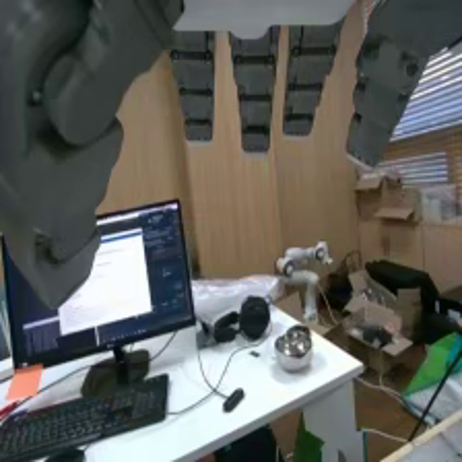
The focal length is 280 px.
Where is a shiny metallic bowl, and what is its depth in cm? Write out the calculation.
Location: (293, 351)
Edge pixels: (275, 348), (310, 348)
Apparent size = 310 - 275 = 35 px
Actual size ≈ 9.9 cm
Distance = focal length · actual size / apparent size = 280 · 9.9 / 35 = 79.2 cm
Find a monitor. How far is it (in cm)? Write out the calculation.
Location: (137, 287)
Edge pixels: (7, 304), (189, 284)
Apparent size = √((189 - 7)² + (304 - 284)²) = 183 px
Actual size ≈ 54.8 cm
Distance = focal length · actual size / apparent size = 280 · 54.8 / 183 = 83.8 cm
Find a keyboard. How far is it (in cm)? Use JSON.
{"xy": [54, 430], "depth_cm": 71.7}
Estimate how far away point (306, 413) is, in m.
0.75
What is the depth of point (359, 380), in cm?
190.7
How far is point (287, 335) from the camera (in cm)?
84.9
